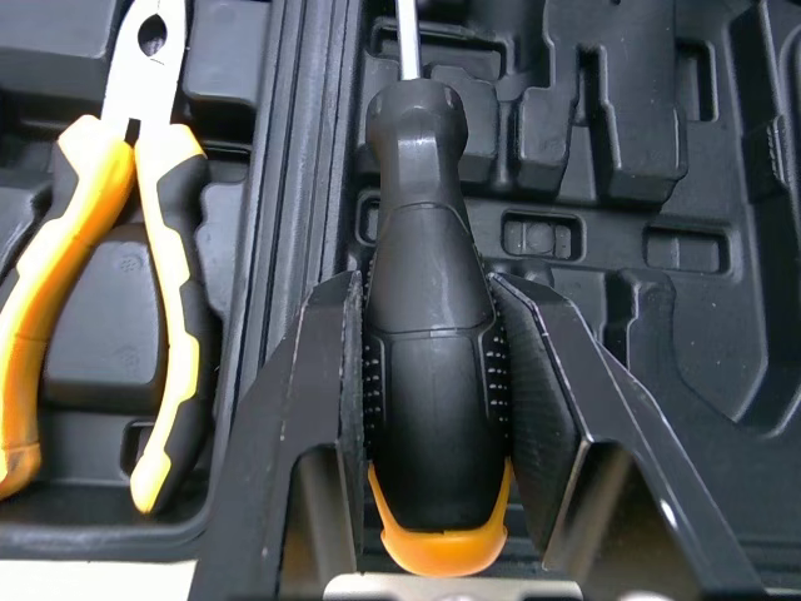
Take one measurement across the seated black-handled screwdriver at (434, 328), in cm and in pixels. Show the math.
Real size ~ 9.0 cm
Endpoints: (428, 81), (441, 575)
Size in pixels = sqrt((441 - 428)**2 + (575 - 81)**2) = 494 px
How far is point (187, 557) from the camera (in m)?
0.11
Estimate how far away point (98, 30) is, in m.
0.13
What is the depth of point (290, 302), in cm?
11.7
